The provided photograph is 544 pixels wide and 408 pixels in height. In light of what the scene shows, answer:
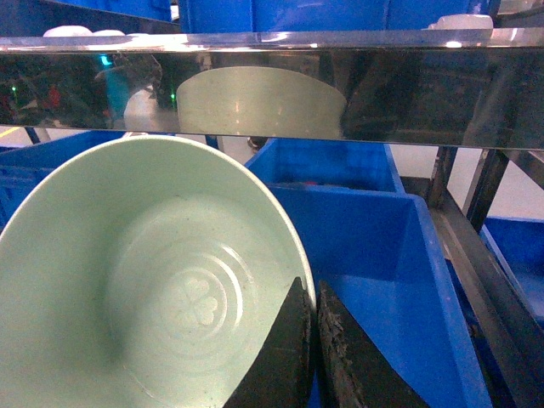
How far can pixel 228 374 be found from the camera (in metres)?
0.132

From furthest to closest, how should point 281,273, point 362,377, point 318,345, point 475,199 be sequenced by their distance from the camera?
point 475,199 > point 281,273 > point 318,345 > point 362,377

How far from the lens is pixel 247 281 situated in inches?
5.46

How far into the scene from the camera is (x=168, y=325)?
0.473 ft

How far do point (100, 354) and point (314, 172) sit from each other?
888 millimetres

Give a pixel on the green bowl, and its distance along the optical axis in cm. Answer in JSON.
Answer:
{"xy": [144, 280], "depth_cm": 14.8}

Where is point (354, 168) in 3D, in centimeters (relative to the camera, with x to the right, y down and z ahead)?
(21.4, -11.8, 96.7)

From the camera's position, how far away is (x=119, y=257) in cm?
14.8

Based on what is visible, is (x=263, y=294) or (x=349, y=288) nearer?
(x=263, y=294)

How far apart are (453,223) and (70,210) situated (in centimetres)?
87.3

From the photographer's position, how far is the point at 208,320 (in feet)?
0.462

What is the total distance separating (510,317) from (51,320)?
60.2 centimetres

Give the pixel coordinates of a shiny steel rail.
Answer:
[272,84]

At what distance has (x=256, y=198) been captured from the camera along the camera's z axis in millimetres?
111

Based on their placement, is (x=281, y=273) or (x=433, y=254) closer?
(x=281, y=273)

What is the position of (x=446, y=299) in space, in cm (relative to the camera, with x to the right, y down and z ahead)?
(16.1, 8.6, 32.6)

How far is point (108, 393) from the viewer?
13.5 centimetres

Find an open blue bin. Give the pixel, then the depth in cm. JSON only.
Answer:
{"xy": [382, 280], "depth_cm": 60.9}

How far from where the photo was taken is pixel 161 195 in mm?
138

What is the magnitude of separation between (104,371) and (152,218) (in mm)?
66
